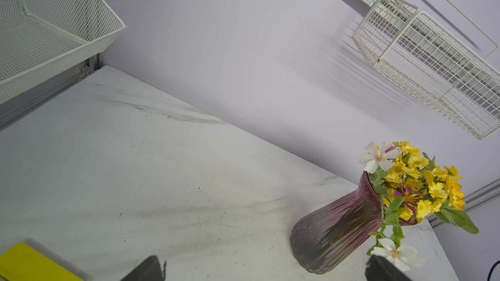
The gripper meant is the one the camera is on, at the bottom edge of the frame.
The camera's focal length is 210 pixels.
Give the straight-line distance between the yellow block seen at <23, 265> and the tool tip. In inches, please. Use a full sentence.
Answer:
The yellow block seen at <23, 265> lies roughly 12.7in from the fingertips.
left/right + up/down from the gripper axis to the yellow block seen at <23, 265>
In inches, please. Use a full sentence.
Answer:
The alignment correction needed for the yellow block seen at <23, 265> in the gripper frame is 11.0in left and 5.1in down.
